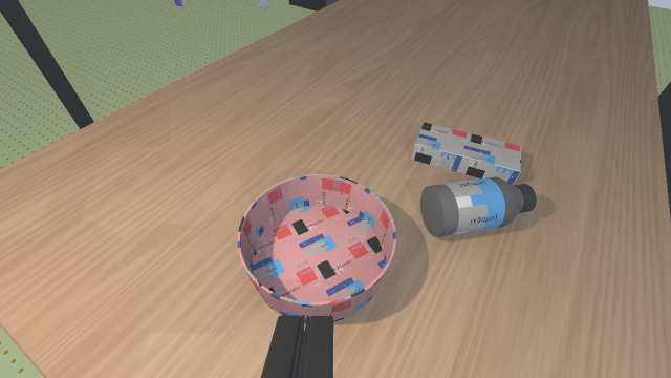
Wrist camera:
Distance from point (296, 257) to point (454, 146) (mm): 234 mm
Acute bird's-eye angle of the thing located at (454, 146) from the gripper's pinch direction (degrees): 22 degrees
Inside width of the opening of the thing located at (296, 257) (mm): 132 mm
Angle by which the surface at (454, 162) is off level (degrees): 90 degrees
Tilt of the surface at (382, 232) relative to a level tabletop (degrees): 84 degrees
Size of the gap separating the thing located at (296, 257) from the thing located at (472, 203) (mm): 50 mm
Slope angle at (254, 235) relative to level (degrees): 83 degrees
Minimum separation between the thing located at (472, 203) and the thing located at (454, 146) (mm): 27 mm
